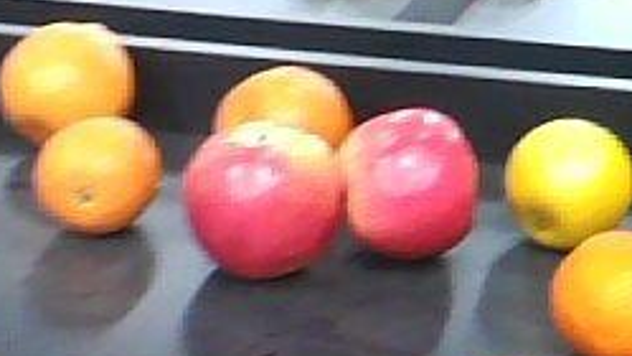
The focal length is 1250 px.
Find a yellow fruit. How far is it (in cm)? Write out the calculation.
Location: (572, 174)
Edge pixels: (511, 209), (629, 150)
Apparent size = √((629 − 511)² + (209 − 150)²) = 132 px
Physical size ≈ 8.4 cm
Depth = focal length × physical size / apparent size = 1250 × 8.4 / 132 = 79.5 cm
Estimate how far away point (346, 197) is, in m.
0.764
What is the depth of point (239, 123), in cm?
83.9
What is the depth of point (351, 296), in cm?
74.5
